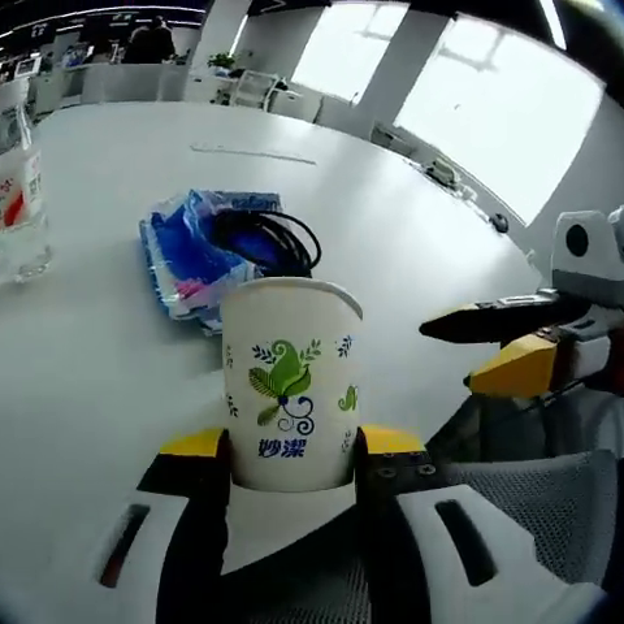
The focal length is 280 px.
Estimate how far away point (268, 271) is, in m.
0.216
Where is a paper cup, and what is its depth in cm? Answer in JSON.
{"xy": [291, 371], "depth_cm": 9.5}
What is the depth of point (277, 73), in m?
3.447
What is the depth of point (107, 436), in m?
0.129
